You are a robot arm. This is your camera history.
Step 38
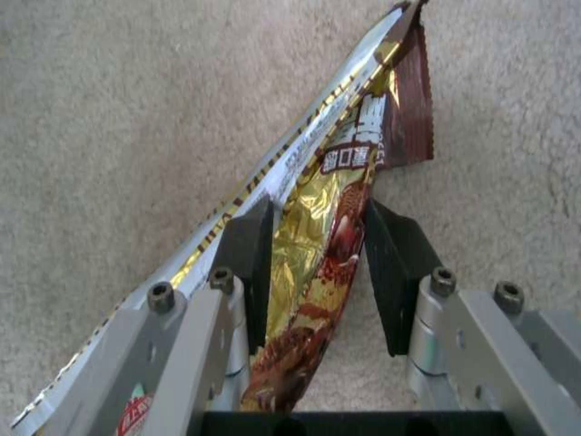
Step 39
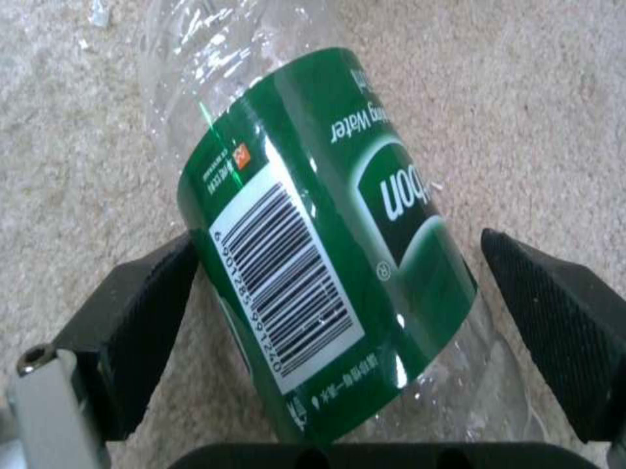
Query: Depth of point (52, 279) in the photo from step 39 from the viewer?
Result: 11.8 cm
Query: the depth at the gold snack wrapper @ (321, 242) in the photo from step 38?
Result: 12.1 cm
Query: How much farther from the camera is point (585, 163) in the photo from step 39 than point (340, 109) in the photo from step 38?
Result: 3.0 cm
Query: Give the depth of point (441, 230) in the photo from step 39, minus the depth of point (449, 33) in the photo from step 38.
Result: -3.8 cm
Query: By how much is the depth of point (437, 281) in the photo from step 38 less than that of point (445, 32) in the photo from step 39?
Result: 8.7 cm
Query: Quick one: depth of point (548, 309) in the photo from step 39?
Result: 8.9 cm
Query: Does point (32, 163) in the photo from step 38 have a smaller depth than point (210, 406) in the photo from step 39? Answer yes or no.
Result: no
